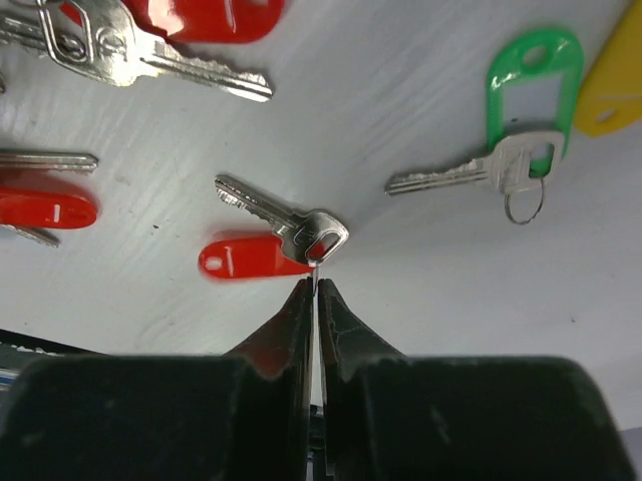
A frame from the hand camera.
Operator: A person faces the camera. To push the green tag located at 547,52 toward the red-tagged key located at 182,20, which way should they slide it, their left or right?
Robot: right
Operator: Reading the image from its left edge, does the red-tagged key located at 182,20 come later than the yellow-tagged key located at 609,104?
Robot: no
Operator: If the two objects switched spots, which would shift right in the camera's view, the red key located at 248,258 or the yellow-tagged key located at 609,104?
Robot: the red key
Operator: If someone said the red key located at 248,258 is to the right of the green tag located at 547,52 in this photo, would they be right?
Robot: no
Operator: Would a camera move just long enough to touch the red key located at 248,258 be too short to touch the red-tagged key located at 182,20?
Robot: no
